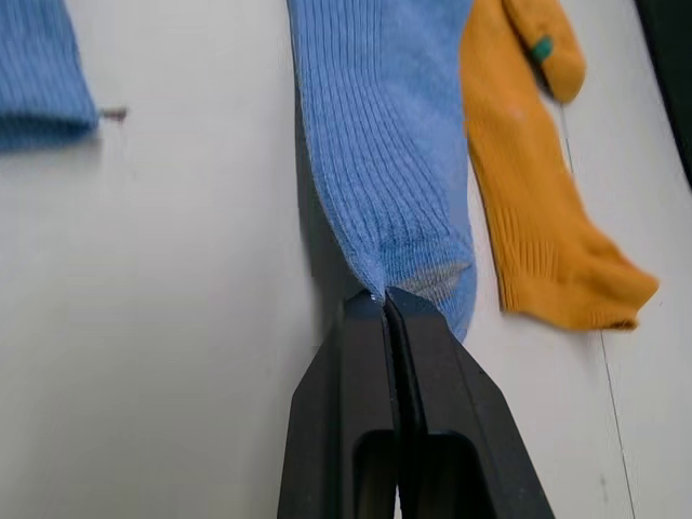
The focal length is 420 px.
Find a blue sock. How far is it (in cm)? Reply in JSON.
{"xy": [375, 60], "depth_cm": 14.1}
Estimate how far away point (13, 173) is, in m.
0.083
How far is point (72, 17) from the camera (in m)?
0.096
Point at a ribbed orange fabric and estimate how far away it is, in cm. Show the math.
Position in the image: (563, 275)
Edge pixels: (464, 34), (595, 328)
Size in the image = √((595 − 464)² + (328 − 34)²) = 322 px
True size ≈ 14.3 cm
Depth = focal length × true size / size in the image = 420 × 14.3 / 322 = 18.7 cm
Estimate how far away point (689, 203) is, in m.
0.370
